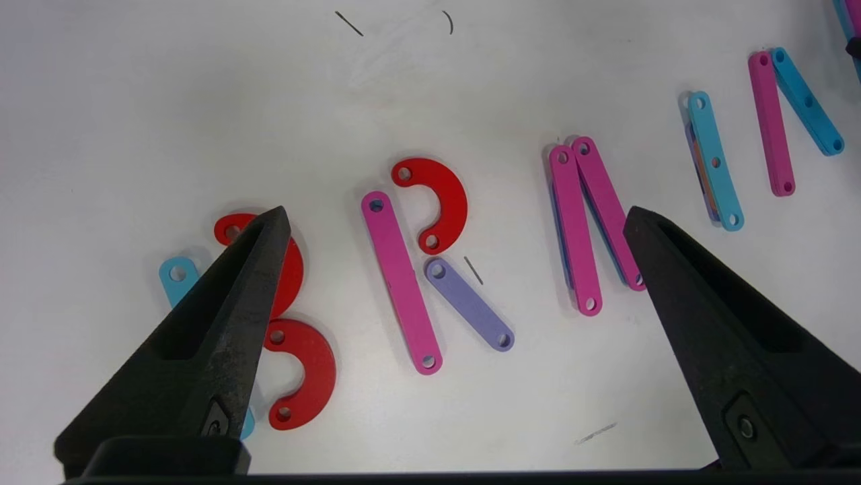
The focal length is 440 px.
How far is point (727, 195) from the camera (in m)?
0.361
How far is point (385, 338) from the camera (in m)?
0.302
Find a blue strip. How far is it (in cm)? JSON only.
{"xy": [701, 112], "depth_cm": 35.4}
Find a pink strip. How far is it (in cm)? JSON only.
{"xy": [390, 248], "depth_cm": 29.2}
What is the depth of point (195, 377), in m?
0.072
